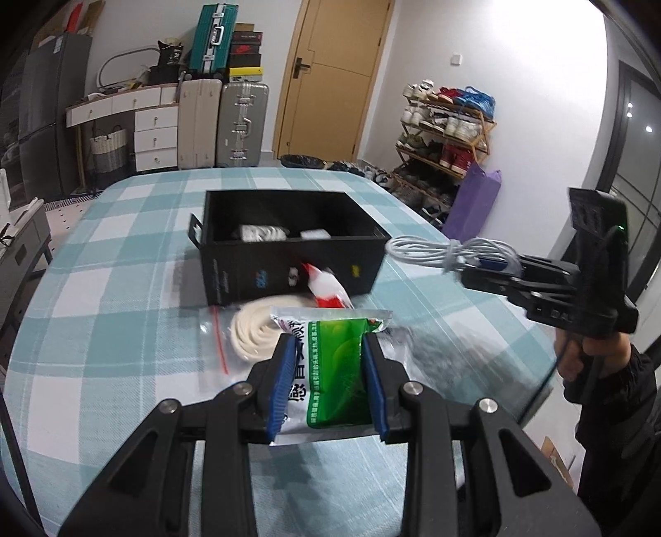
- Estimate depth: point x=343, y=487. Use inches. Roughly is fine. Just the number.
= 5
- Estimate depth: point x=350, y=267. Use inches. Roughly is fine. Just the number.
= 10
- Estimate depth: point x=395, y=420. Use inches. Roughly is fine. Just the number.
= 3
- Estimate depth: point x=510, y=288. Use inches. Roughly is fine. Just the number.
= 6
- Estimate depth: point x=393, y=473. Use inches. Roughly is fine. Just the number.
= 5
- Estimate depth: point x=292, y=88. Use inches. Roughly is fine. Just the number.
= 72
- What distance separates point x=396, y=458 from the camera? Use inches. Roughly is fine. Just the number.
= 6
